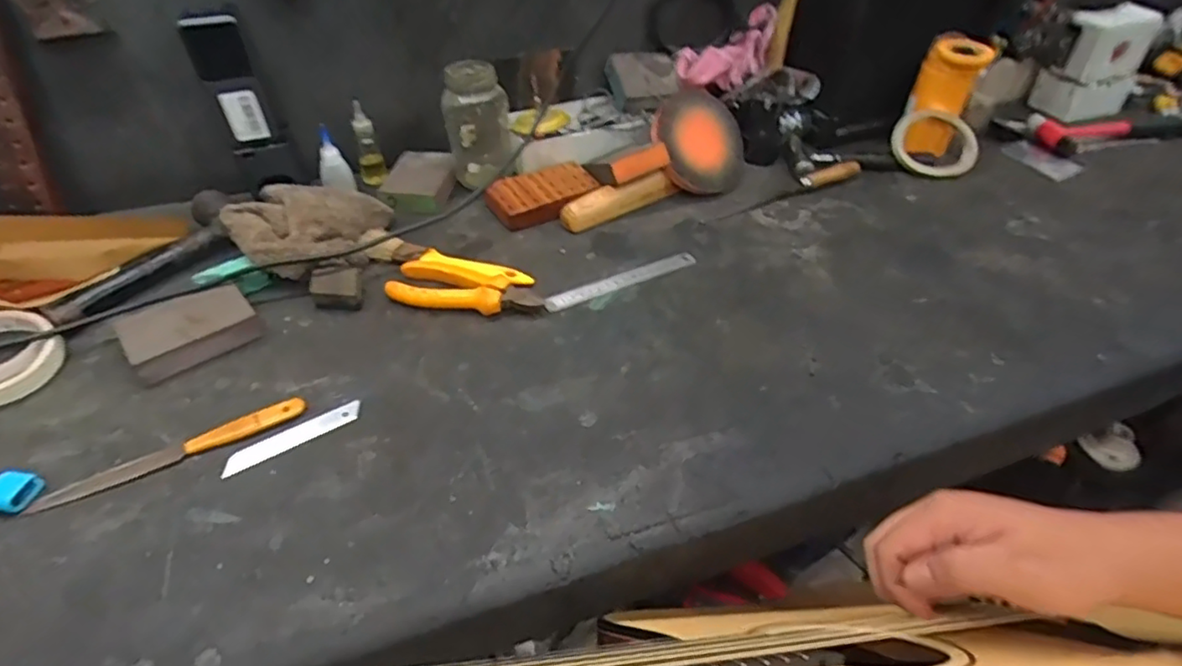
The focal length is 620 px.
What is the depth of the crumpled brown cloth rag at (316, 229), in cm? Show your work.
Edge pixels: (225, 233), (392, 208)
Real size ≈ 17.4 cm
Apparent size = √((392 - 225)² + (233 - 208)²) = 169 px
Depth = focal length · real size / apparent size = 620 · 17.4 / 169 = 63.8 cm
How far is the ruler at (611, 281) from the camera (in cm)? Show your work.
Edge pixels: (544, 307), (693, 255)
Real size ≈ 15.8 cm
Apparent size = √((693 - 544)² + (307 - 255)²) = 158 px
Depth = focal length · real size / apparent size = 620 · 15.8 / 158 = 62.0 cm
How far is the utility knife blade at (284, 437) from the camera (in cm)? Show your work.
Edge pixels: (223, 469), (360, 406)
Real size ≈ 11.8 cm
Apparent size = √((360 - 223)² + (469 - 406)²) = 151 px
Depth = focal length · real size / apparent size = 620 · 11.8 / 151 = 48.5 cm
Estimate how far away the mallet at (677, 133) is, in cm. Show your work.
Edge pixels: (559, 213), (744, 162)
Real size ≈ 22.2 cm
Apparent size = √((744 - 559)² + (213 - 162)²) = 192 px
Depth = focal length · real size / apparent size = 620 · 22.2 / 192 = 71.7 cm
